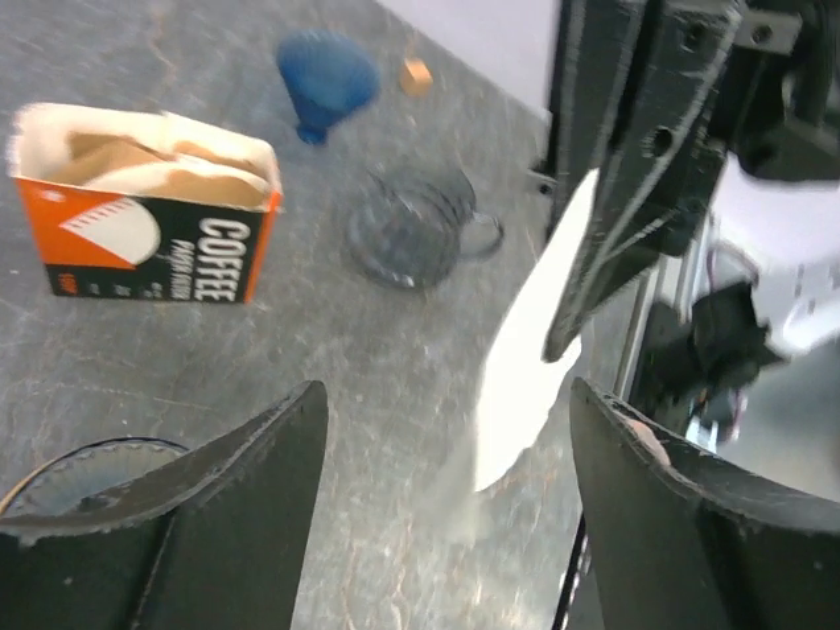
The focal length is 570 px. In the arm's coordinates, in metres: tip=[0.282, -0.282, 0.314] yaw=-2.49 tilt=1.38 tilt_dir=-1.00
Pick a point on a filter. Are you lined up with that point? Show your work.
Filter: pixel (119, 225)
Where the gripper would land if lowered vertically: (295, 536)
Gap right in the picture ~ -0.137 m
Gap up in the picture ~ 0.162 m
Picture right, in the arm's axes = (cos(yaw), sin(yaw)) = (cos(-2.49), sin(-2.49)) = (-0.795, -0.606)
Picture up, in the arm's axes = (-sin(yaw), cos(yaw)) = (0.606, -0.795)
Move = gap right * picture right + gap up * picture up = -0.137 * (-0.795, -0.606) + 0.162 * (0.606, -0.795) = (0.207, -0.046) m
Goal = tip + move = (0.282, -0.282) + (0.207, -0.046) = (0.489, -0.328) m
Length of the move = sqrt(0.207**2 + (-0.046)**2) = 0.212 m
Lined up (within 0.02 m)? 0.212 >= 0.02, so no
